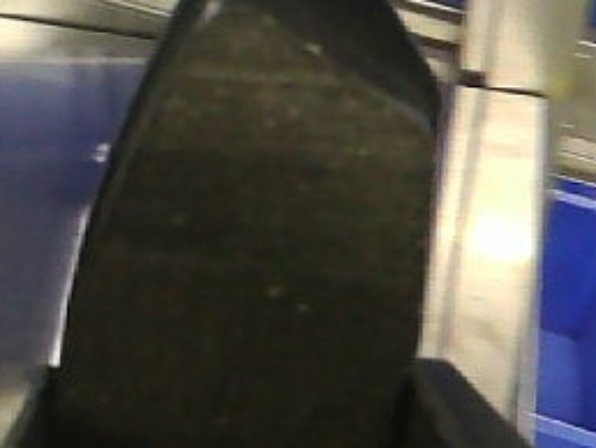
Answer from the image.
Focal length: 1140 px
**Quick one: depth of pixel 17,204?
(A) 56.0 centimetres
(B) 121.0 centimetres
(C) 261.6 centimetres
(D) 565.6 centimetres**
A

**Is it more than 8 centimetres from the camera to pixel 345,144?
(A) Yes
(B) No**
A

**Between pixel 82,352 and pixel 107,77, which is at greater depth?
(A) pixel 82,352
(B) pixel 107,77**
B

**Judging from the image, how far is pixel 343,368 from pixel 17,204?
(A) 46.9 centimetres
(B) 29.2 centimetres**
A

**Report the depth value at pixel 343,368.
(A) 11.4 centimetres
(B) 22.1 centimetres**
A

